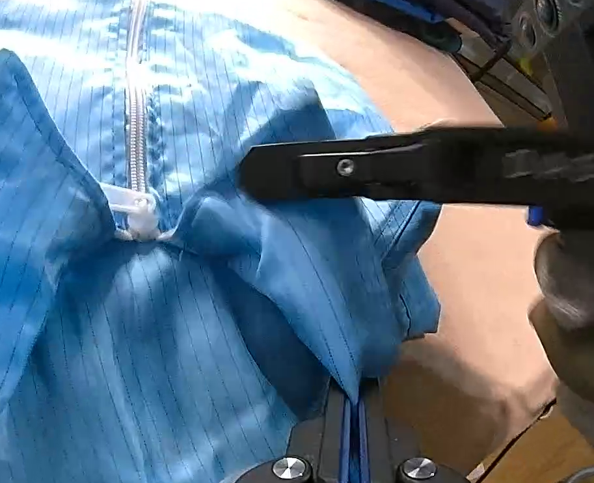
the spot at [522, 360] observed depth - 26.6 centimetres
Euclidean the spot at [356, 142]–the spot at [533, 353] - 26.4 centimetres
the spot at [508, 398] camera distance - 23.5 centimetres
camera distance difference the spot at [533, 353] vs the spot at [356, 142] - 15.7 centimetres
